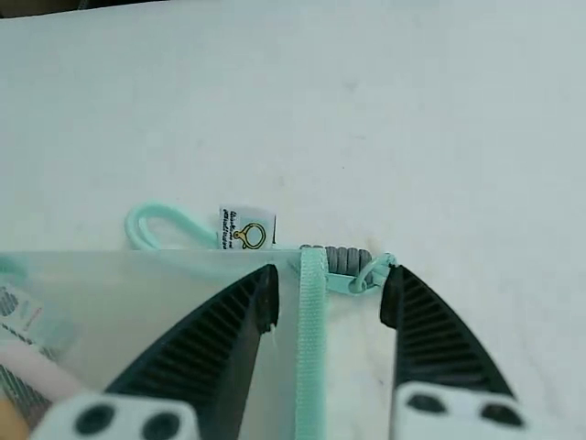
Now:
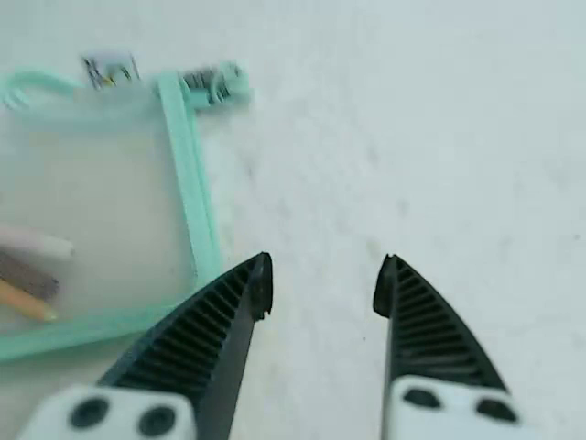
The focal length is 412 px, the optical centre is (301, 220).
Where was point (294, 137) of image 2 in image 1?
hidden
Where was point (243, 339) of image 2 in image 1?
on the gripper
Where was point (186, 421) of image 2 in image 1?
on the gripper
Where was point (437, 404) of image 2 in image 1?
on the gripper
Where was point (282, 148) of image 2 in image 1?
hidden
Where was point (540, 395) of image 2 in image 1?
out of view
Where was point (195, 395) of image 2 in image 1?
on the gripper
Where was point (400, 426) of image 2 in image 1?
on the gripper
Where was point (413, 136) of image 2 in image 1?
out of view
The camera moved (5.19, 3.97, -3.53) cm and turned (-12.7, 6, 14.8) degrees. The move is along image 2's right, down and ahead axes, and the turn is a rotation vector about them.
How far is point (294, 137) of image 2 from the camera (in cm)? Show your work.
Same point in image 1: hidden, so can't triangulate
Estimated depth ≈ 23.2 cm
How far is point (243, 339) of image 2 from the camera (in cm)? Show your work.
Same point in image 1: it moves with the camera, so can't triangulate
Estimated depth ≈ 11.4 cm
